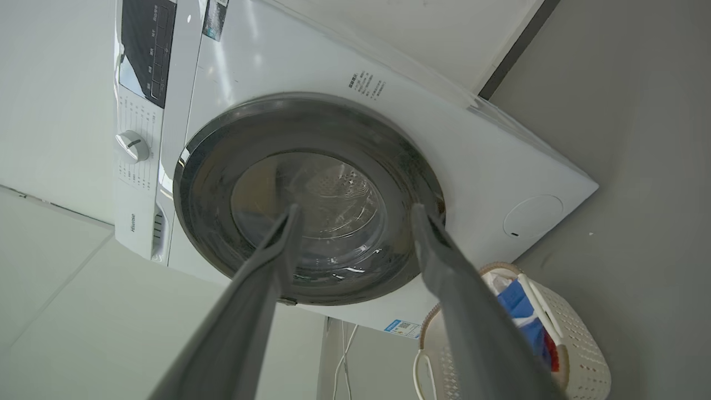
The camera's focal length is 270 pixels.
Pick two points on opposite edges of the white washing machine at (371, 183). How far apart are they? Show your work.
Actual span ~ 81.4 cm
Edges: (116, 103), (540, 237)
Span in pixels = sqrt((540 - 116)**2 + (237 - 103)**2) = 445 px
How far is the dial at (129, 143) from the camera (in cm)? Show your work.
Actual span ~ 5.2 cm
Edges: (124, 132), (138, 161)
Span in pixels = sqrt((138 - 124)**2 + (161 - 132)**2) = 32 px
Distance = focal length * actual span / span in pixels = 270 * 5.2 / 32 = 43.9 cm
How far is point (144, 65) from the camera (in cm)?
39.0
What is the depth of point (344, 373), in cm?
124.1
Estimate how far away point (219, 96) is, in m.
0.403
